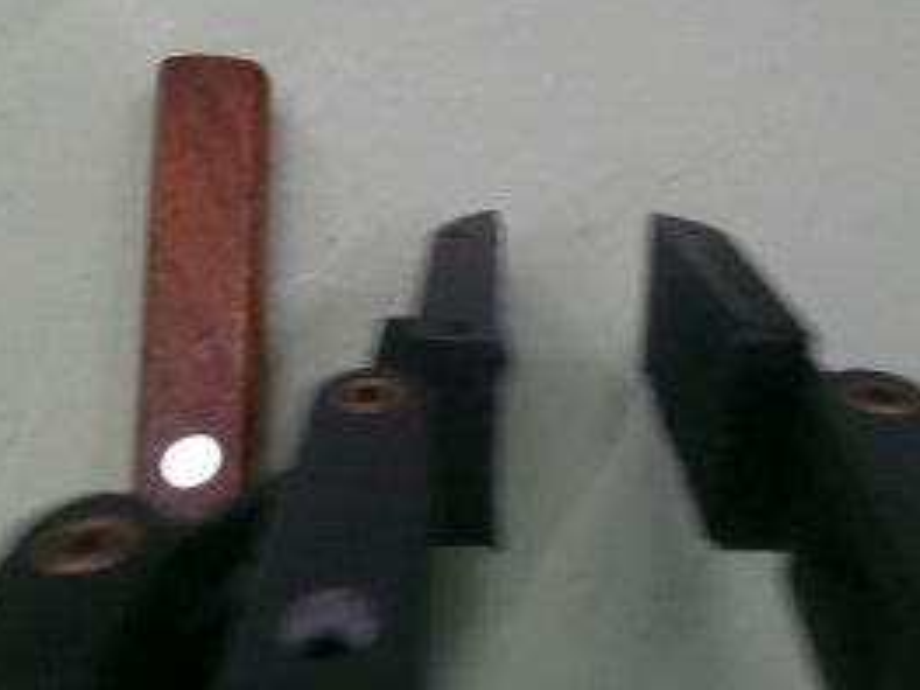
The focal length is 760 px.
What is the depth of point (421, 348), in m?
0.078
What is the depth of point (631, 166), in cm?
13.2
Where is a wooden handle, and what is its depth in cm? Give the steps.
Position in the image: (204, 253)
Opposite edges: (149, 284), (261, 290)
Size in the image = √((261 - 149)² + (290 - 284)²) = 112 px
Physical size ≈ 1.4 cm
Distance from the camera = focal length · physical size / size in the image = 760 · 1.4 / 112 = 9.5 cm
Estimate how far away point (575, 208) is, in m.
0.126
